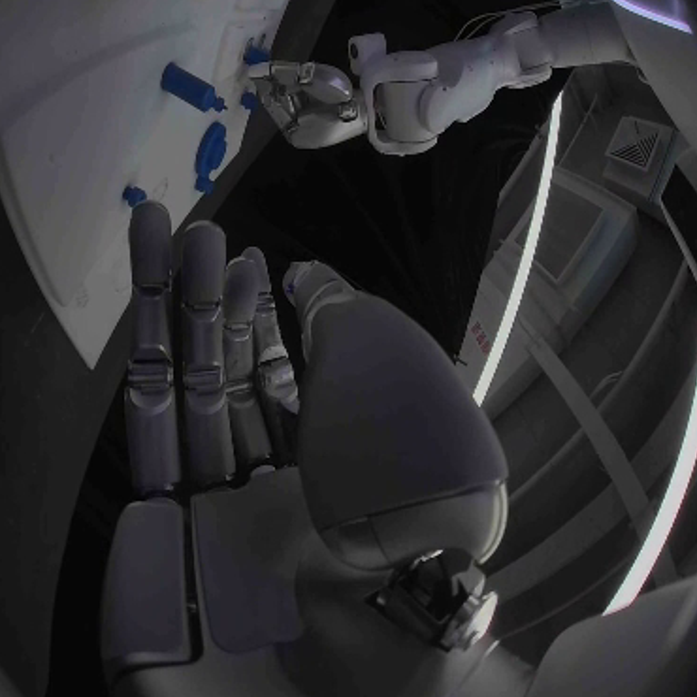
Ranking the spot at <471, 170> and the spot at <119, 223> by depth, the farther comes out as the spot at <471, 170>.
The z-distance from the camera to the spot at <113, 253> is fifteen centimetres.
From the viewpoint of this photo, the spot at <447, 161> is eighty-eight centimetres away.
